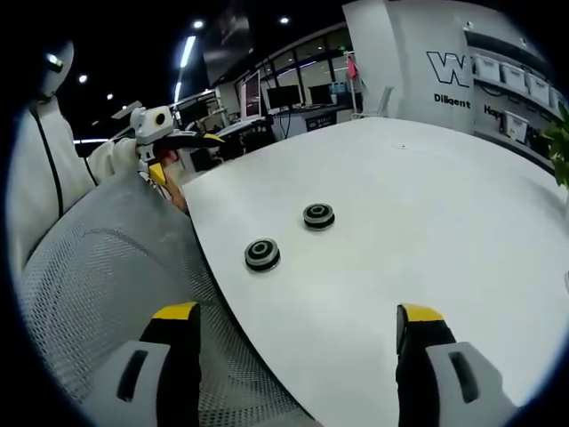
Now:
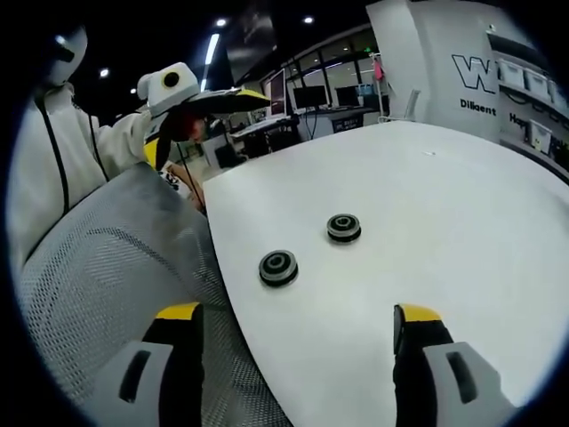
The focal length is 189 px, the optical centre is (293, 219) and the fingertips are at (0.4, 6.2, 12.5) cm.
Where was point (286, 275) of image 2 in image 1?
[269, 260]
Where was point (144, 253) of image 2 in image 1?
[138, 250]
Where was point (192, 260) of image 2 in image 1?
[180, 260]
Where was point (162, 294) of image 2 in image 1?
[157, 287]
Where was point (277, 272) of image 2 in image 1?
[261, 257]
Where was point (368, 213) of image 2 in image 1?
[341, 203]
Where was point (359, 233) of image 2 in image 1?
[333, 219]
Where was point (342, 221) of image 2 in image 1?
[317, 210]
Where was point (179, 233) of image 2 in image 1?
[166, 234]
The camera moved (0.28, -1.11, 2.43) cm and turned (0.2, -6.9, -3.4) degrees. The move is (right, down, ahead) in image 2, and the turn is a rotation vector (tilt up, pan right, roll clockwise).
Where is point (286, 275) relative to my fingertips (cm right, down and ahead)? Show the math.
In image 1: (269, 260)
Lens distortion: too large to triangulate
Depth: about 18.7 cm
Right of the camera: about -0.6 cm
Down from the camera: about 5.8 cm
From the fingertips = (right, down, depth) - fingertips = (-0.6, 5.8, 18.7) - (0.4, 6.2, 12.5) = (-1.0, -0.4, 6.2) cm
Is that point where the fingertips would close? no
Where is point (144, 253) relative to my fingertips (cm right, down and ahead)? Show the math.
In image 1: (138, 250)
Lens distortion: too large to triangulate
Depth: about 15.8 cm
Right of the camera: about -16.4 cm
Down from the camera: about 3.8 cm
From the fingertips = (right, down, depth) - fingertips = (-16.4, 3.8, 15.8) - (0.4, 6.2, 12.5) = (-16.8, -2.4, 3.3) cm
Is that point where the fingertips would close? no
